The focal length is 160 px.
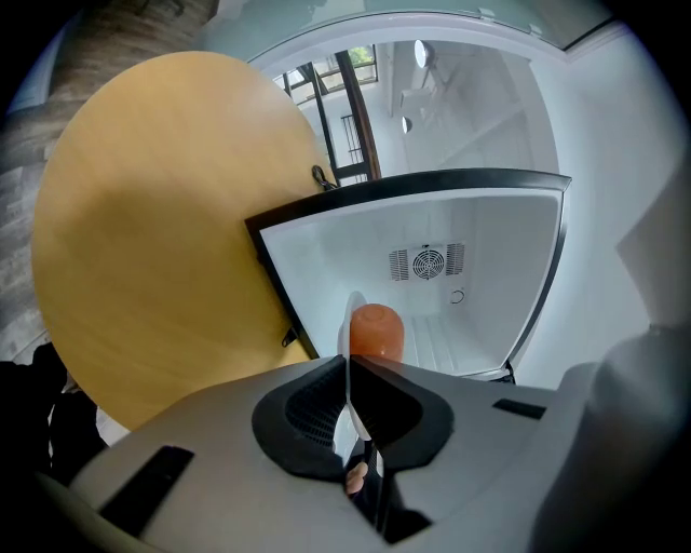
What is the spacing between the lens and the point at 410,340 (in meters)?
0.41

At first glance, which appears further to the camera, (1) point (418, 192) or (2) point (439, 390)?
(1) point (418, 192)

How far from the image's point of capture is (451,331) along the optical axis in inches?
15.33

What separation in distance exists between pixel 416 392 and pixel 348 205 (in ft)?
0.57

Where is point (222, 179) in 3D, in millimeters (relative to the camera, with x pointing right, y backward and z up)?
(-185, -188, 144)

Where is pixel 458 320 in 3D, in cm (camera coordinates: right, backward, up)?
(32.6, -41.2, -13.0)

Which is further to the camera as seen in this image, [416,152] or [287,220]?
[416,152]

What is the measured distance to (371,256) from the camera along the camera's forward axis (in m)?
0.42

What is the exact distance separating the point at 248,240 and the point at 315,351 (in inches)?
9.83

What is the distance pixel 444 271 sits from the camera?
396 mm

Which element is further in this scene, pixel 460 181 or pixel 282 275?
pixel 282 275

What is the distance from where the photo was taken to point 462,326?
0.39m

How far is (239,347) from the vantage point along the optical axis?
0.648ft

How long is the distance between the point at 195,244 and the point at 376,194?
22.0 centimetres

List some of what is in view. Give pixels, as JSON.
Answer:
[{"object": "sausage", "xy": [376, 329]}, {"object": "plate", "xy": [343, 350]}]

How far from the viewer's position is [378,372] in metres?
0.08

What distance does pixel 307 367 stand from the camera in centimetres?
8.8

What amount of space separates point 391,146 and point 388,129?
400 mm
